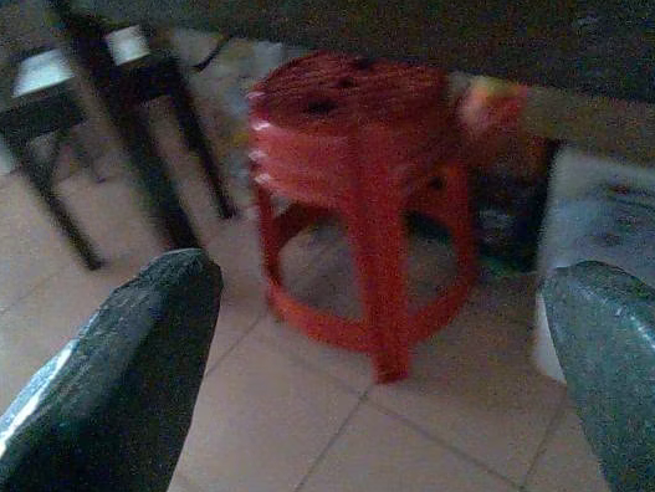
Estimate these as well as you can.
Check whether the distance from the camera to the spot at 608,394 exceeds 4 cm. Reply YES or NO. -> YES
